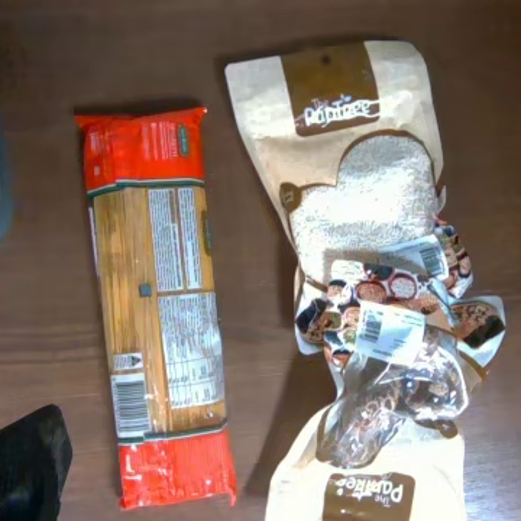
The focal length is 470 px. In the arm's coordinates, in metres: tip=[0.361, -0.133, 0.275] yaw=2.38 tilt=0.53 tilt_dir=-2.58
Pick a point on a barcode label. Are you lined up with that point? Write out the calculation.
Barcode label: pixel (129, 390)
Spot straight below the gripper: (252, 331)
Offset right in the image ≈ -0.087 m
Offset up in the image ≈ -0.040 m
Image right, in the arm's axes = (cos(yaw), sin(yaw)) = (cos(2.38), sin(2.38)) = (-0.724, 0.690)
Image up, in the arm's axes = (-sin(yaw), cos(yaw)) = (-0.690, -0.724)
Move = offset right × image right + offset up × image up = -0.087 × (-0.724, 0.690) + (-0.040) × (-0.690, -0.724) = (0.091, -0.031) m
Target = tip + move = (0.361, -0.133) + (0.091, -0.031) = (0.452, -0.164) m
Length of the move = √(0.091² + (-0.031)²) = 0.096 m
Lined up (within 0.02 m)? 0.096 ≥ 0.02, so no
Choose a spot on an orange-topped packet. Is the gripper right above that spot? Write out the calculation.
Orange-topped packet: pixel (142, 151)
Spot straight below the gripper: (252, 331)
Offset right in the image ≈ -0.084 m
Offset up in the image ≈ 0.131 m
Image right, in the arm's axes = (cos(yaw), sin(yaw)) = (cos(2.38), sin(2.38)) = (-0.724, 0.690)
Image up, in the arm's axes = (-sin(yaw), cos(yaw)) = (-0.690, -0.724)
Move = offset right × image right + offset up × image up = -0.084 × (-0.724, 0.690) + 0.131 × (-0.690, -0.724) = (-0.030, -0.153) m
Target = tip + move = (0.361, -0.133) + (-0.030, -0.153) = (0.331, -0.286) m
Length of the move = √((-0.030)² + (-0.153)²) = 0.156 m
Lined up (within 0.02 m)? 0.156 ≥ 0.02, so no
